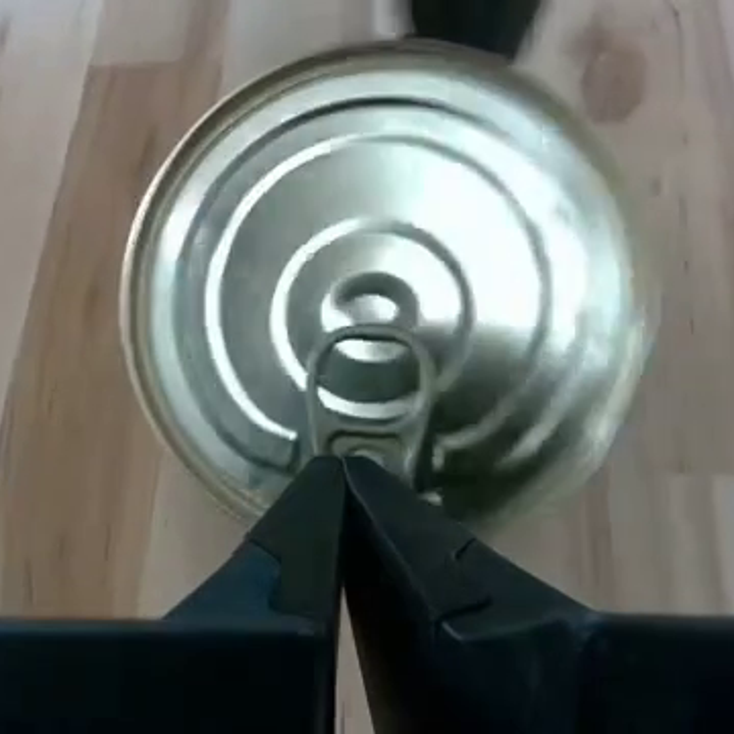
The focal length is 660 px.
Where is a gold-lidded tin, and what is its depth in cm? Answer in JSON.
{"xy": [388, 192], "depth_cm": 11.3}
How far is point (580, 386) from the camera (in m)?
0.107
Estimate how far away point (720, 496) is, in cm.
14.1
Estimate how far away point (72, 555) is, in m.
0.155
